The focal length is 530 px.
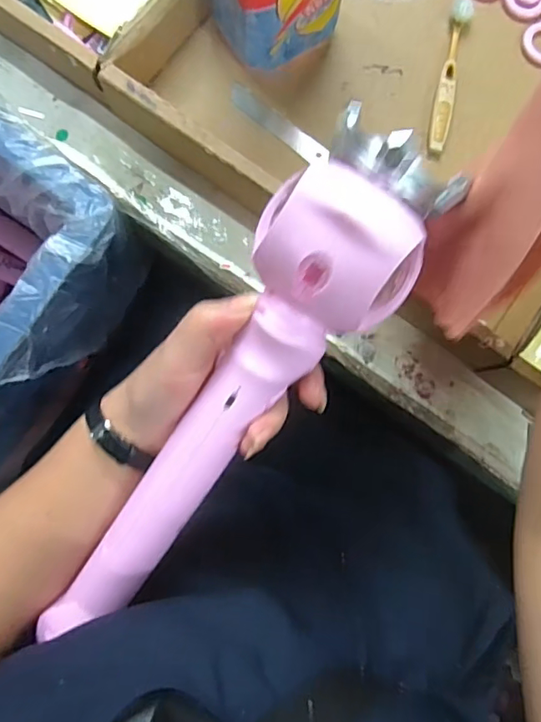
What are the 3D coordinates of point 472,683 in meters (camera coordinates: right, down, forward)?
(0.162, 0.258, 0.425)

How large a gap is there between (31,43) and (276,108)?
198mm

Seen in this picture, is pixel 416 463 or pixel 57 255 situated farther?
pixel 416 463

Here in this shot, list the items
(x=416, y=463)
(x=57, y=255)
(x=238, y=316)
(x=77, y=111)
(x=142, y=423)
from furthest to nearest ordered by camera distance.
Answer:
(x=416, y=463), (x=77, y=111), (x=57, y=255), (x=142, y=423), (x=238, y=316)

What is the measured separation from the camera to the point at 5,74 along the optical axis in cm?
41.3

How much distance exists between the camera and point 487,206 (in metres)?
0.268

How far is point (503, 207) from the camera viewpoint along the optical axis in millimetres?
262

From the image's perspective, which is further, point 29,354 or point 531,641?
point 29,354

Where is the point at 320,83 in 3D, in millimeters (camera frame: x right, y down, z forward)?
(41, -227, 423)

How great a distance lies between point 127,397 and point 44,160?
0.201 metres

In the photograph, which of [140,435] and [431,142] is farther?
[431,142]

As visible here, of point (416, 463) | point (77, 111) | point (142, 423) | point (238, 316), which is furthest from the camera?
point (416, 463)

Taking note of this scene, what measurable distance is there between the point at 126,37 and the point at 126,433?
0.274 m

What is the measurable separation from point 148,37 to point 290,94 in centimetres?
11.4

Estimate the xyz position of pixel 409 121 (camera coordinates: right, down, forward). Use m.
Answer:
(0.112, -0.194, 0.418)

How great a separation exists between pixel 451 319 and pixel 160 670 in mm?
235

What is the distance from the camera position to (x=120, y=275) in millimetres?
487

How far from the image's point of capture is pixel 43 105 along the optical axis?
412 millimetres

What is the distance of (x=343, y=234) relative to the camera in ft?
0.759

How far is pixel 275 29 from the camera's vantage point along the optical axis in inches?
14.36

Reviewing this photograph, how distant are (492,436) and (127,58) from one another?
1.265 ft

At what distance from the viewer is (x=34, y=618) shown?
335mm

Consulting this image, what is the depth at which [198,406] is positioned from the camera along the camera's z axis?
0.301 m
